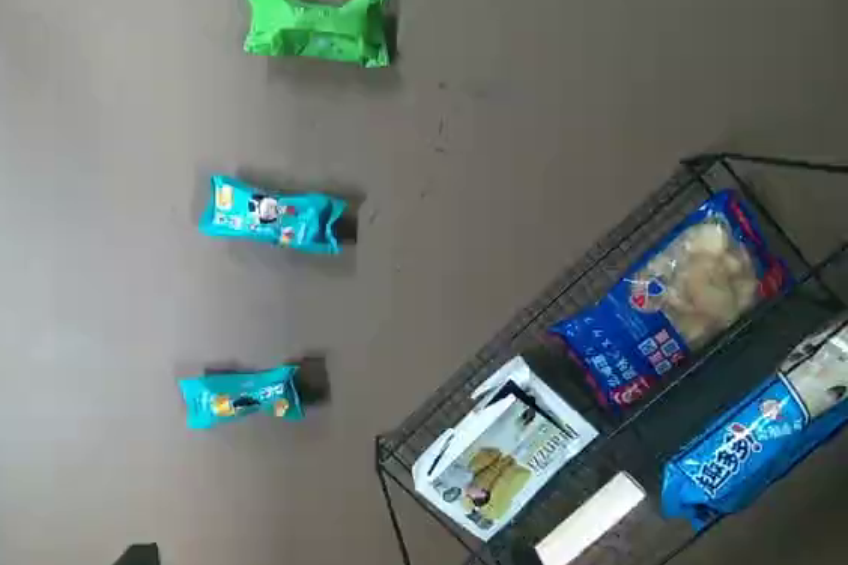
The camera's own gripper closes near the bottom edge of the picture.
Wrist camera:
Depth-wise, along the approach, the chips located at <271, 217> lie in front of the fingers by 0.383 metres.
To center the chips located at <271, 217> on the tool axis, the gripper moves 0.080 metres left and 0.127 metres up.
